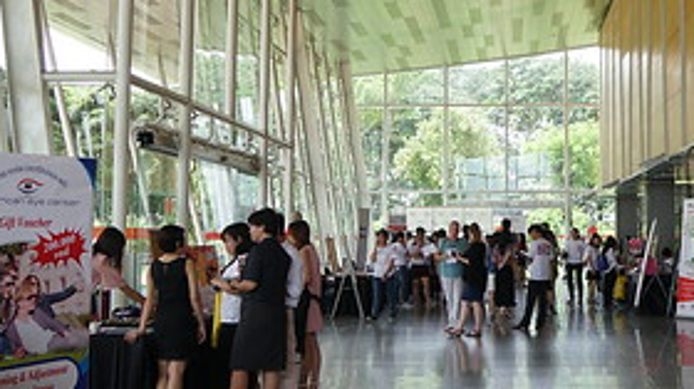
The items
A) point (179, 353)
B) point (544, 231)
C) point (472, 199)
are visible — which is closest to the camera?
point (179, 353)

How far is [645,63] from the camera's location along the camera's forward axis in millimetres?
18486

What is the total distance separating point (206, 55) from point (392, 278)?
636 cm

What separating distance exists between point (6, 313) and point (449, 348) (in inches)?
290

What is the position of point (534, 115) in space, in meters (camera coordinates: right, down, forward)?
(5.33, -2.25, 31.19)

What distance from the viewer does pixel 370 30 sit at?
85.2 feet

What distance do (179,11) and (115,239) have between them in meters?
4.16

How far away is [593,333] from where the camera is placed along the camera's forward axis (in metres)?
14.3

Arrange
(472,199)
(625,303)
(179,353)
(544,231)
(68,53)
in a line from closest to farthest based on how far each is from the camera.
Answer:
(179,353)
(68,53)
(544,231)
(625,303)
(472,199)

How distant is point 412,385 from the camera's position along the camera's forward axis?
9.72 metres

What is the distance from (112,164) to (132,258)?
917 mm

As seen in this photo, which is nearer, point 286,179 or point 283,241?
point 283,241

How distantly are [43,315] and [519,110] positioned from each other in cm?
2582

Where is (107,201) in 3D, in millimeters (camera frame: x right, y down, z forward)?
(-2032, 47, 10033)

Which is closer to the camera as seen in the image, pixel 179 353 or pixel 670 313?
pixel 179 353

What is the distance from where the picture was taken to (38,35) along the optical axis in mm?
8682

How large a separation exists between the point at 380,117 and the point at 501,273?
51.3 ft

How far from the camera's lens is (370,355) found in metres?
12.3

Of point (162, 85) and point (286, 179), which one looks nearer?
point (162, 85)

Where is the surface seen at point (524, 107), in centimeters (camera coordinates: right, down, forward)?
(504, -246, 3120)

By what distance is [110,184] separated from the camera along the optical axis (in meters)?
10.1

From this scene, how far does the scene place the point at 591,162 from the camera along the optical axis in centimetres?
3092

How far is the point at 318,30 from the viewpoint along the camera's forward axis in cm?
2540
